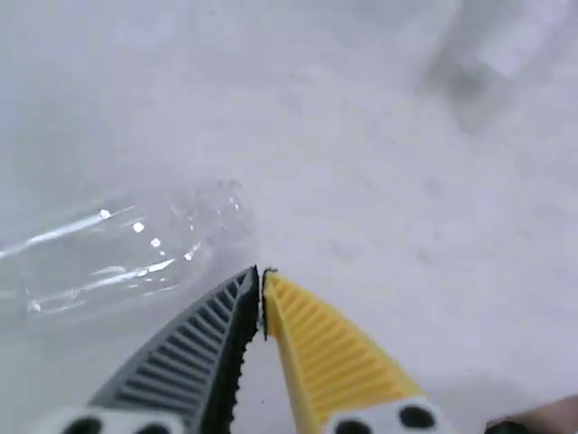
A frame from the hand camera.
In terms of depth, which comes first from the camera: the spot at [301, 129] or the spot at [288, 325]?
The spot at [288, 325]
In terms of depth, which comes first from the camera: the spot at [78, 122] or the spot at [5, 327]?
The spot at [78, 122]
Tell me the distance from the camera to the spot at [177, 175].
6.0 inches
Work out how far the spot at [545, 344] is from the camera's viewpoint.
5.9 inches
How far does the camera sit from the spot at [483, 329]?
6.0 inches
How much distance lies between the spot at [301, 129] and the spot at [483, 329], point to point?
3.9 inches
